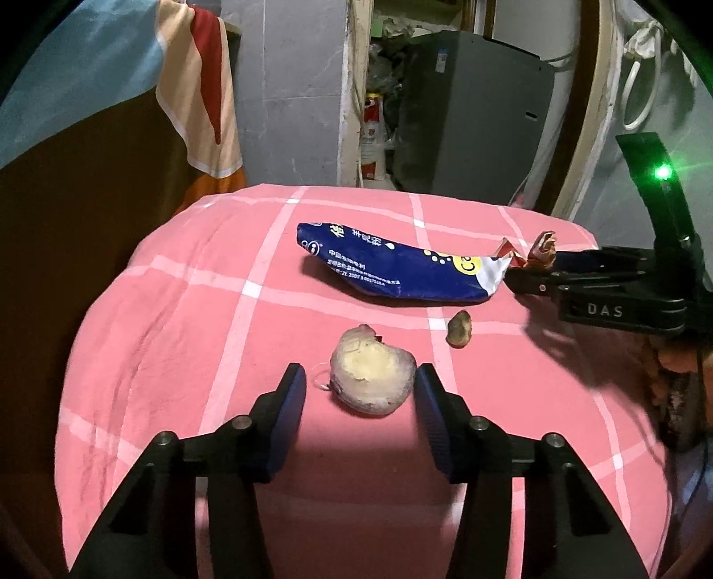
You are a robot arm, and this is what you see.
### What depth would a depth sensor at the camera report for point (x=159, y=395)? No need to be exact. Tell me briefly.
The depth is 9 cm.

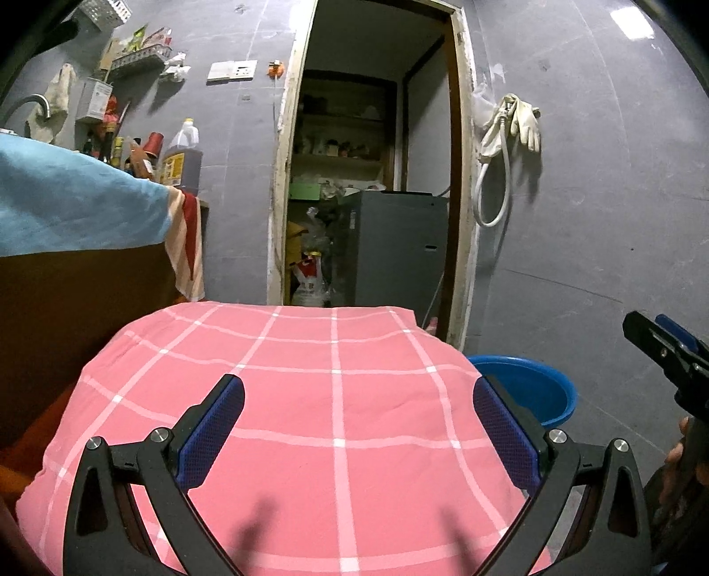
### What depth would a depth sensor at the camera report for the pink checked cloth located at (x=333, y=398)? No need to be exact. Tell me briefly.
The depth is 24 cm.

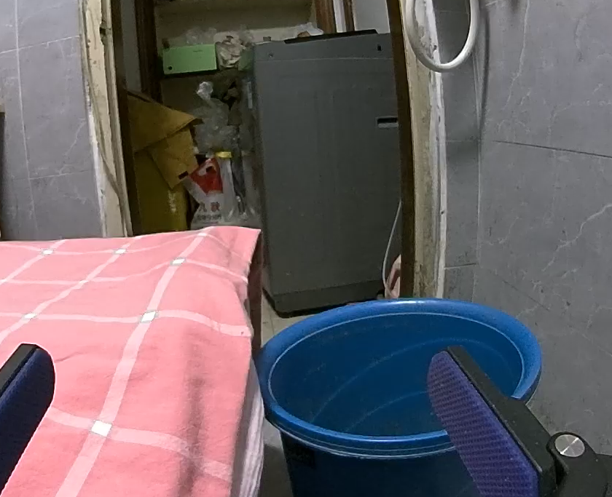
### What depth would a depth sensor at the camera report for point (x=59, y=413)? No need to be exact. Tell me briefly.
The depth is 22 cm.

